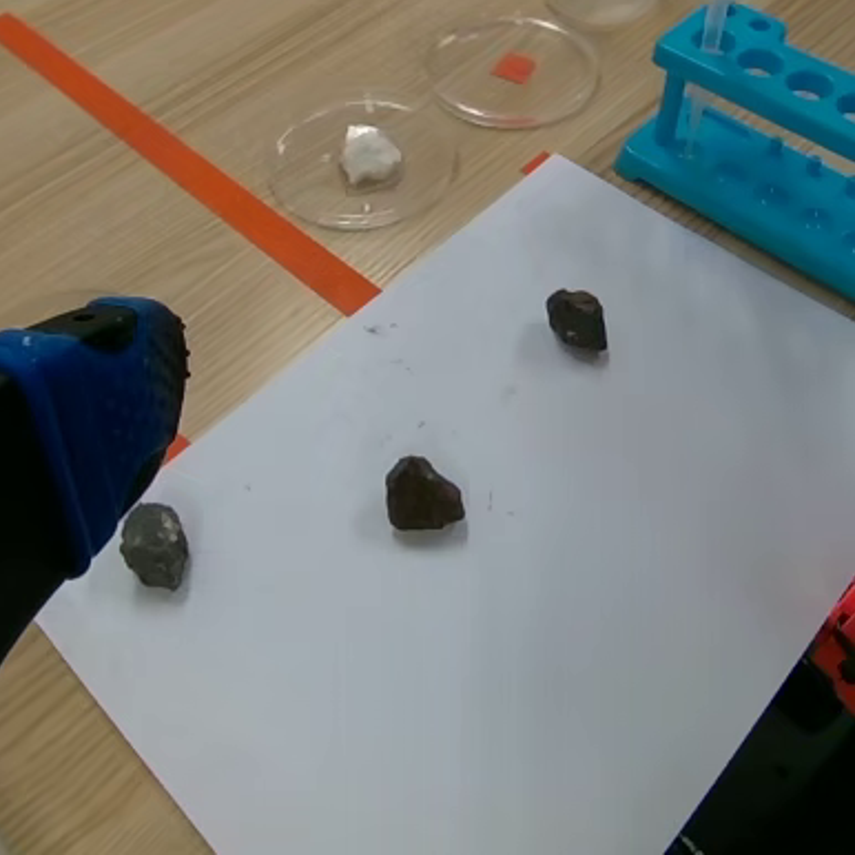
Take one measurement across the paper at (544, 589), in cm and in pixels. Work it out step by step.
Physical size: about 21.3 cm
Edges: (330, 330), (708, 788)
Size in the image = sqrt((708 - 330)^2 + (788 - 330)^2) = 594 px
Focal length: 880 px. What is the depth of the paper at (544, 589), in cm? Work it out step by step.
Distance from the camera = focal length * physical size / size in the image = 880 * 21.3 / 594 = 31.6 cm
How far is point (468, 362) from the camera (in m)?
0.35
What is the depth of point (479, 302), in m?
0.37
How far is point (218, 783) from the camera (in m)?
0.26
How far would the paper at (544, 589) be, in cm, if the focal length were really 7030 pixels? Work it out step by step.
Distance from the camera = focal length * physical size / size in the image = 7030 * 21.3 / 594 = 252.1 cm
